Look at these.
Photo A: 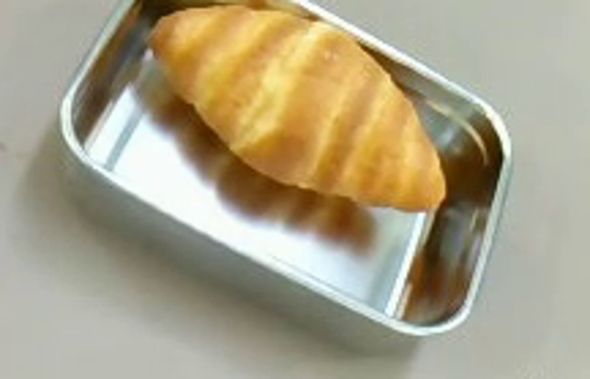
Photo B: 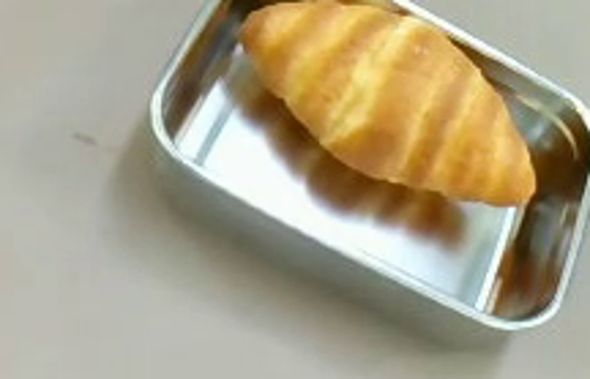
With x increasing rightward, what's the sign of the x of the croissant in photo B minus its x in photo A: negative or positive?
Positive.
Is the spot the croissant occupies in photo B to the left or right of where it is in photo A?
Right.
